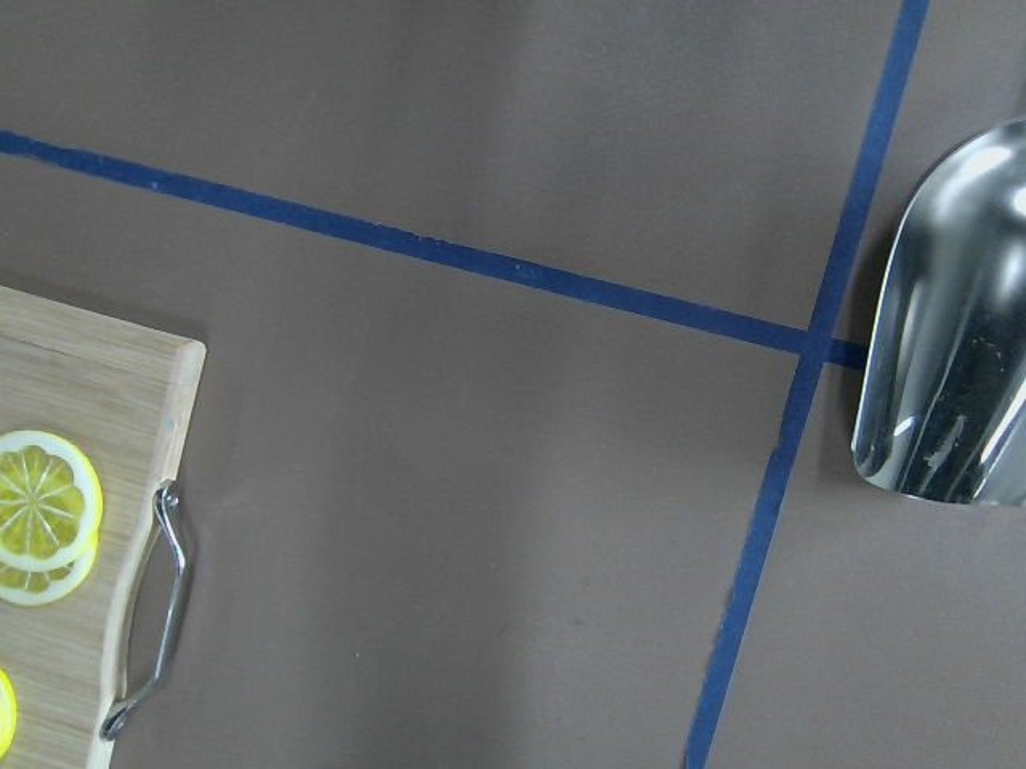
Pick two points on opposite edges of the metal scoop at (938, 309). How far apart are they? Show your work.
Physical span ~ 12.9 cm
Edge pixels: (938, 162), (938, 500)
Apparent span = 500 - 162 = 338 px
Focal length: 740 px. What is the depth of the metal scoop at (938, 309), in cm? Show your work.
Distance = focal length * physical span / apparent span = 740 * 12.9 / 338 = 28.2 cm
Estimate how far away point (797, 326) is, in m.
0.304
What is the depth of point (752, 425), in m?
0.308
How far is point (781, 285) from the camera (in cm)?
30.4
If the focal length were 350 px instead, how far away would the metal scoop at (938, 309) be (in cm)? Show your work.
Distance = focal length * physical span / apparent span = 350 * 12.9 / 338 = 13.4 cm
